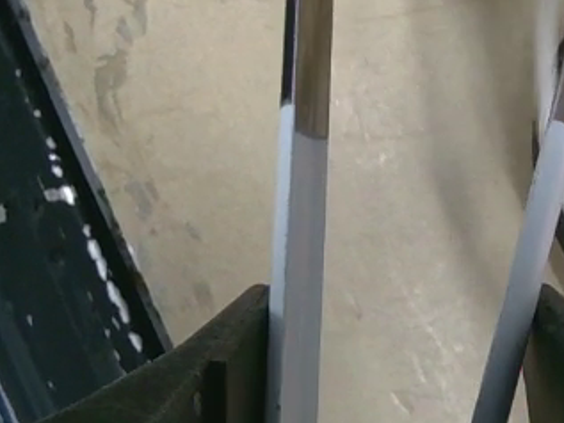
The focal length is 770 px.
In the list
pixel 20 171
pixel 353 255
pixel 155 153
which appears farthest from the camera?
pixel 20 171

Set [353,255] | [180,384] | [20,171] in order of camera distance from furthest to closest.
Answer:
[20,171] > [353,255] > [180,384]

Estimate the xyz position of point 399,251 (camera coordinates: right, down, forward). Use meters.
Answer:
(0.033, 0.011, 0.210)

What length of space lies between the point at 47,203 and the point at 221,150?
6.5 centimetres

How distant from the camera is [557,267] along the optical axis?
0.19 m

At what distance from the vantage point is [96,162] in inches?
10.02

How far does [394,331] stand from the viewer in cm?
21.3

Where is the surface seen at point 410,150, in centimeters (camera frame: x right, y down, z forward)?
(3.5, -1.7, 20.5)

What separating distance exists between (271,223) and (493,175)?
0.07 meters

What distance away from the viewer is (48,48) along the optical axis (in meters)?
0.26

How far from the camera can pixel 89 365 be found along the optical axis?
26.0cm

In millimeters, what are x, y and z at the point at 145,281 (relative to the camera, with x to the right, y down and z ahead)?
(-43, 23, 256)

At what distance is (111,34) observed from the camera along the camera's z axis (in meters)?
0.25

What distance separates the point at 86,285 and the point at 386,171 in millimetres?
108

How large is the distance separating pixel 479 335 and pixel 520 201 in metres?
0.04

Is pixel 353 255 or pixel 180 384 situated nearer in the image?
pixel 180 384

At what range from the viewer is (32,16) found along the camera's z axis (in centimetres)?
26.0

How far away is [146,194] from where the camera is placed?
0.25 meters

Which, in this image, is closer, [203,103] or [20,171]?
[203,103]

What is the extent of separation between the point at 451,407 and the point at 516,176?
6.6cm

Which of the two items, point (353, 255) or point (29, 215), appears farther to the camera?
point (29, 215)

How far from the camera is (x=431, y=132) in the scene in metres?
0.20

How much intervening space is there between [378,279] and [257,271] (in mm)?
38
